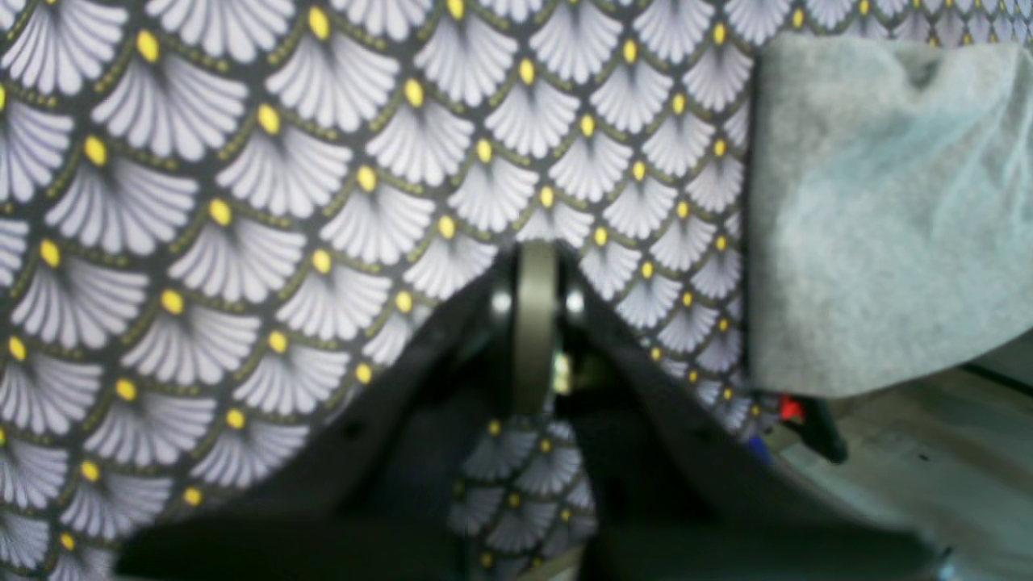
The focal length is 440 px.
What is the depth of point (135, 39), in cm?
10.2
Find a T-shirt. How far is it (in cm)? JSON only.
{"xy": [880, 217], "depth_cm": 19.2}
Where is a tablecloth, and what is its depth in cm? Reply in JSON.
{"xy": [243, 243], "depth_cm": 12.2}
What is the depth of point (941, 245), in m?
0.204
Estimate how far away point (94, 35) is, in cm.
10.0
